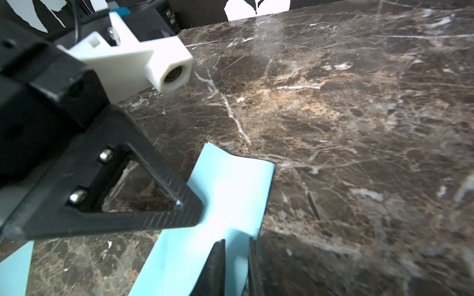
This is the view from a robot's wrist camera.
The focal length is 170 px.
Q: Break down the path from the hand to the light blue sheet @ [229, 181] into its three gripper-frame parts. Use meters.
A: left 0.005, up 0.010 and forward 0.044
